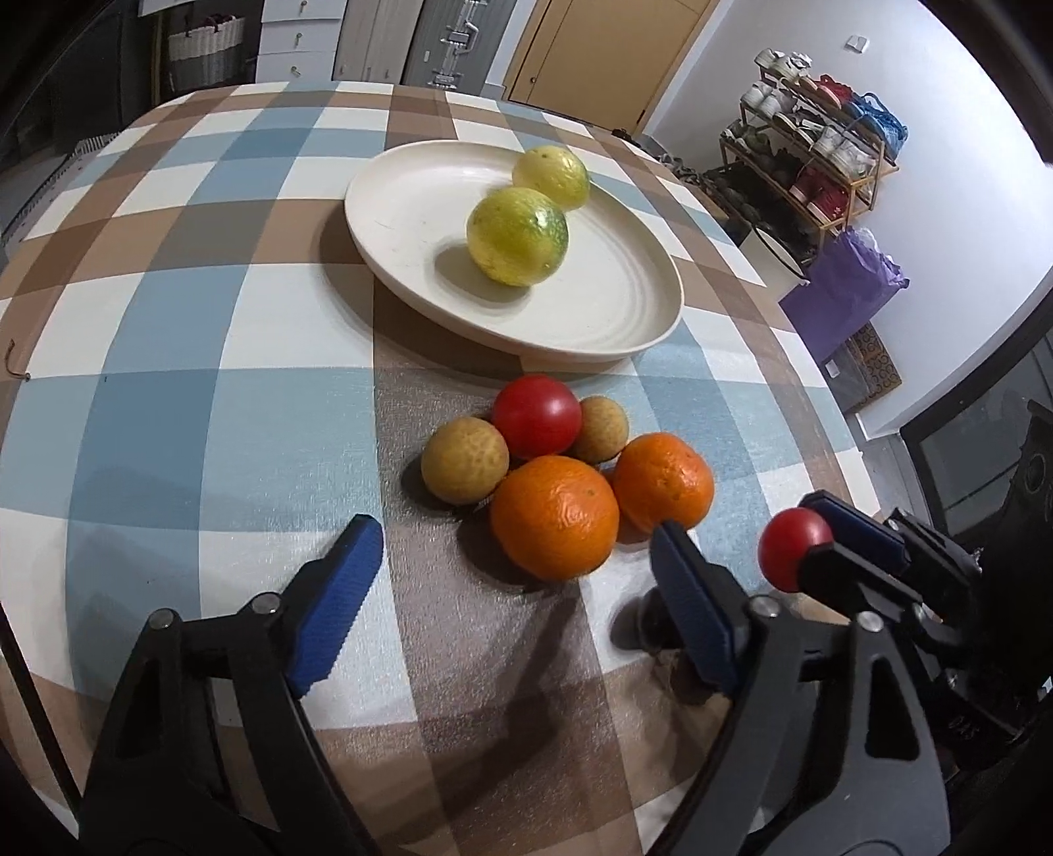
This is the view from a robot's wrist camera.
Which side of the tomato at [791, 533], left or right in the image, would need padding to protect it from a sideways knock against the small yellow fruit at [466, 455]?

left

If every pixel's x is replaced by image width minus x, does the small yellow fruit at [466, 455] then sit to the left or right of the tomato at [791, 533]?

right

